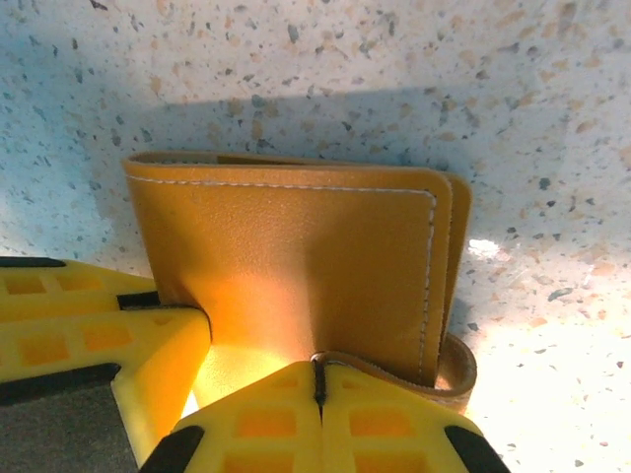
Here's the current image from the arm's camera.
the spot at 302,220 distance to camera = 78 mm.
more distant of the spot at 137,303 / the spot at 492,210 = The spot at 137,303.
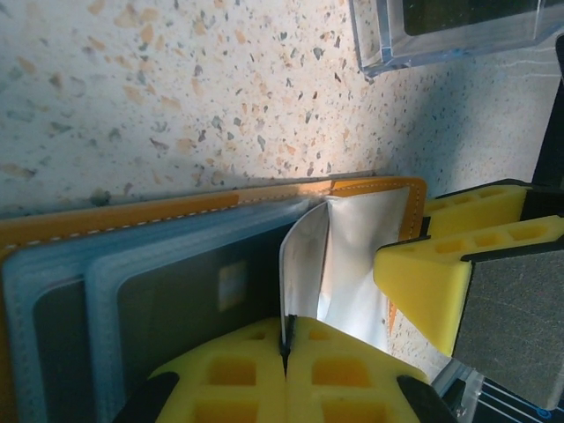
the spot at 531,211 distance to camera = 143 mm.
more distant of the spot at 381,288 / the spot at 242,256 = The spot at 381,288.
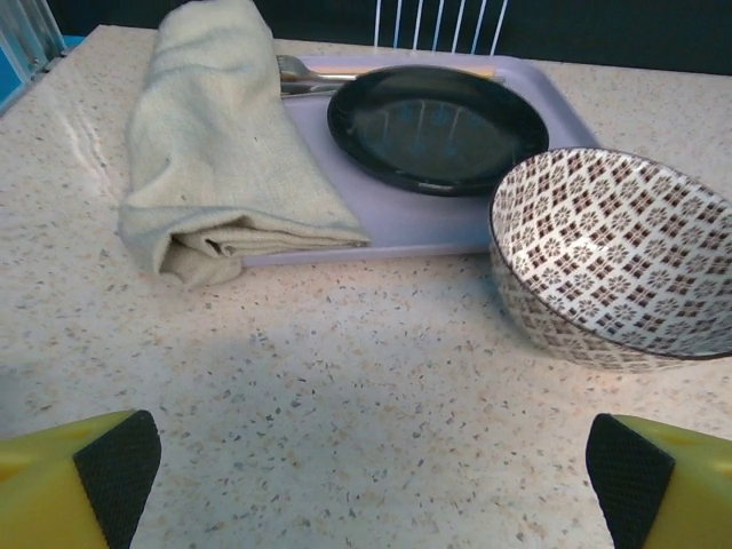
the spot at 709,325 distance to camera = 188 mm.
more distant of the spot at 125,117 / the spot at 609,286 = The spot at 125,117.
